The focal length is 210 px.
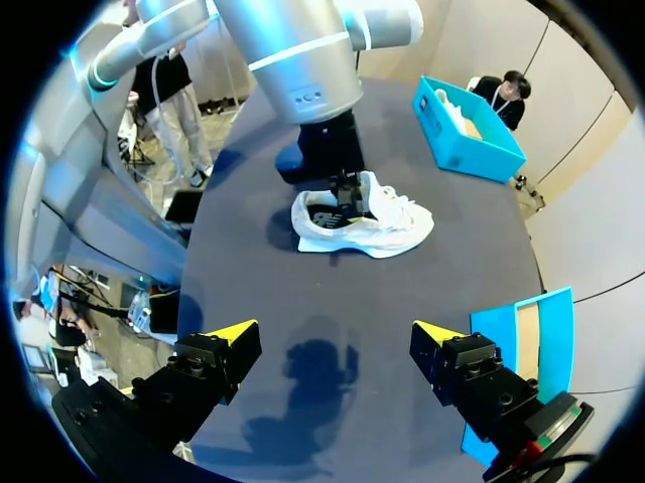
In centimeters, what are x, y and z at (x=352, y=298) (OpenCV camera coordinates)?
(3.0, 9.7, 39.7)

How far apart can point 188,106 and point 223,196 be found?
40.20 inches

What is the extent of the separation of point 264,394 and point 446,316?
401mm

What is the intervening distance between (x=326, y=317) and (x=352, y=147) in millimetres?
295

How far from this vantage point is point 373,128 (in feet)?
1.902

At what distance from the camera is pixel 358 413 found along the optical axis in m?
0.314

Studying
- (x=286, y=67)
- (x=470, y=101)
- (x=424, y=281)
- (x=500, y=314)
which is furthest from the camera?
(x=470, y=101)

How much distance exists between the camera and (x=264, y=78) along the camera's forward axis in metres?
0.140

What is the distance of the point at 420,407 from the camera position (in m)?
0.318

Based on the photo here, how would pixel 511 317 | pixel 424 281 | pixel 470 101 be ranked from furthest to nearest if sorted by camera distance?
1. pixel 470 101
2. pixel 424 281
3. pixel 511 317

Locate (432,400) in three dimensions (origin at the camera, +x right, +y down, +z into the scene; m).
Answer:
(0.201, 0.320, 0.322)

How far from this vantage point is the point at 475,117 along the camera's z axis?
636 mm

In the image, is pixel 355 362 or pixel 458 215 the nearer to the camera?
pixel 355 362

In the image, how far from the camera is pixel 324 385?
13.10 inches

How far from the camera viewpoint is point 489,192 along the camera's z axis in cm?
52.5

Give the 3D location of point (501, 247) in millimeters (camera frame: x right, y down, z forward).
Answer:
(457, -1, 459)

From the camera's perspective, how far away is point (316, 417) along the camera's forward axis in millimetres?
307

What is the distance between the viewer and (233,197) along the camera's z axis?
1.521 ft

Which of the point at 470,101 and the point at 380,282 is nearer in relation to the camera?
the point at 380,282

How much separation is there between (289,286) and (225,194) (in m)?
0.286

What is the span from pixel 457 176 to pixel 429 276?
13.16 inches

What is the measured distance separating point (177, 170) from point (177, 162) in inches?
3.92

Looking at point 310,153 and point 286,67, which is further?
point 310,153
